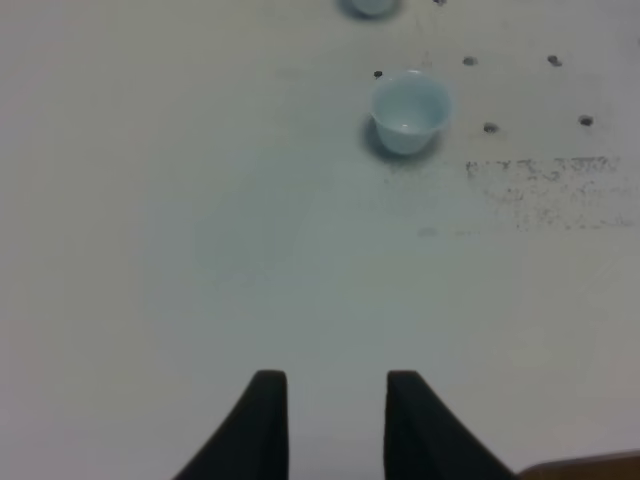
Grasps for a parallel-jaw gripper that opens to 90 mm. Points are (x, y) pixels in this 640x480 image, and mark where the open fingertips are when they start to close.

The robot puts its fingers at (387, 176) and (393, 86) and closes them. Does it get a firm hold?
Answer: Yes

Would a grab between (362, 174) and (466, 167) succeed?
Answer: No

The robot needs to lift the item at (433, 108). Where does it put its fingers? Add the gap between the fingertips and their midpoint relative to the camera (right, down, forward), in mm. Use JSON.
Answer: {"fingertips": [[351, 121], [461, 139]], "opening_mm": 78, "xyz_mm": [56, -80, 428]}

